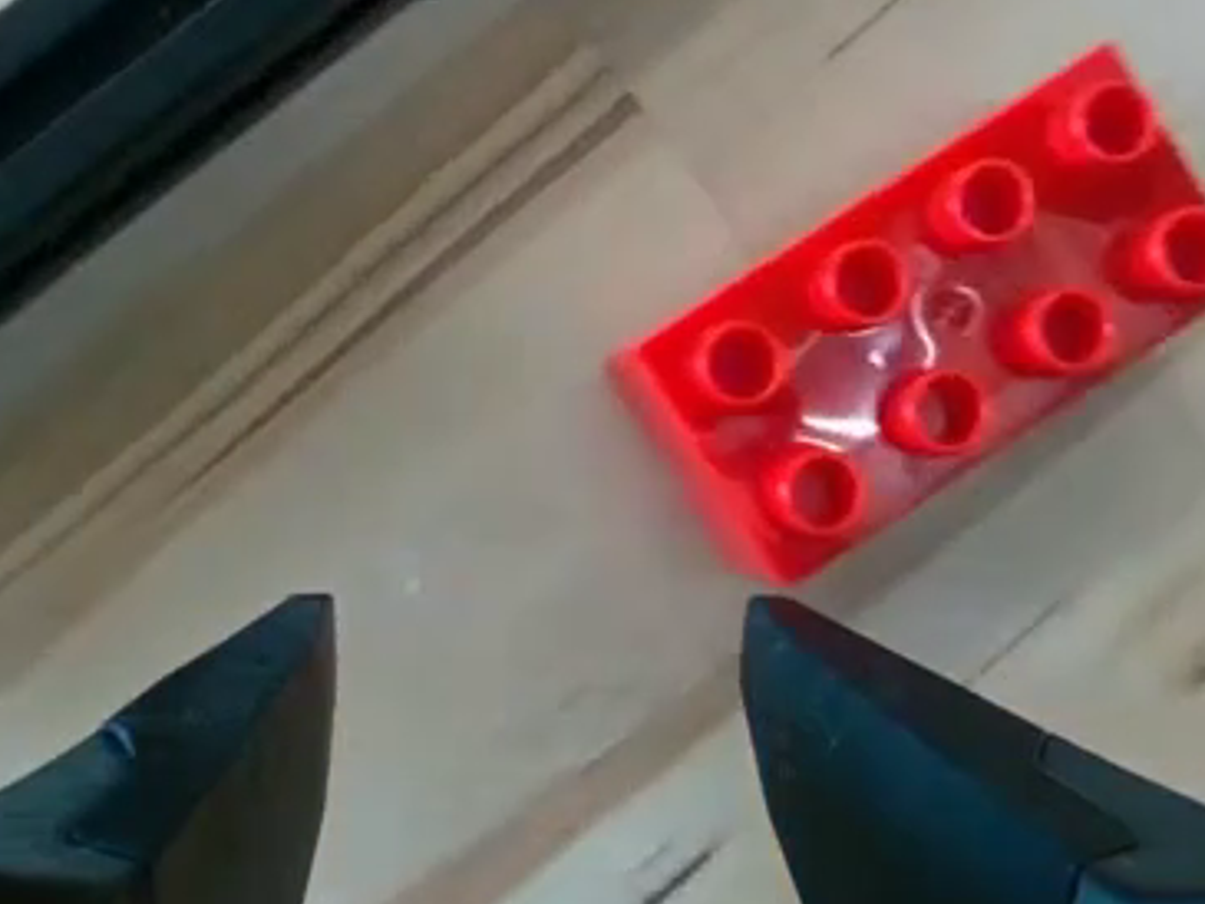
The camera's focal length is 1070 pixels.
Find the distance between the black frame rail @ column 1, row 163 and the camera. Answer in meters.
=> 0.114
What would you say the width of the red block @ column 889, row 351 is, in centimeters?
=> 3.0
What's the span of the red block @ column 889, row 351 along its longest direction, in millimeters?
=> 63
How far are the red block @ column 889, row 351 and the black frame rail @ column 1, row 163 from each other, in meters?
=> 0.097
